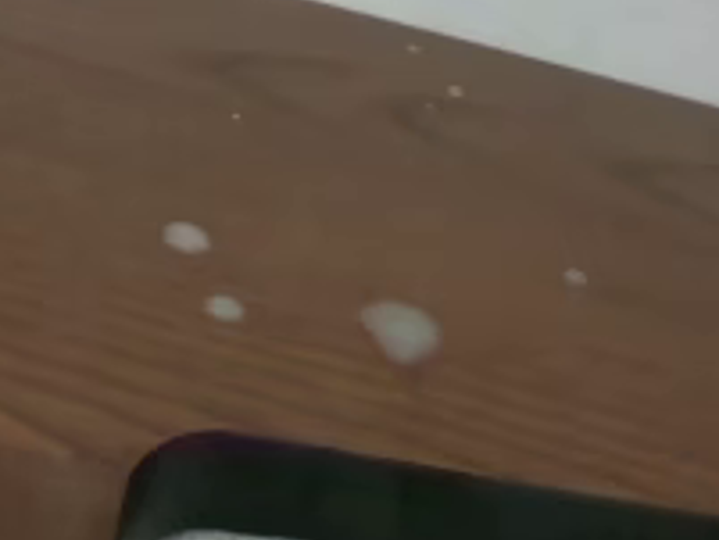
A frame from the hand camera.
Is pixel (116,244) nearer to the point the photo was taken from than the small white dark-rimmed tray @ (259,520)? (yes/no)
Answer:
no
the depth at pixel (366,355)? Roughly is fine.
Answer:
375 millimeters
Find the depth of pixel (87,430). Roughly is fine.
Answer:
319 millimeters
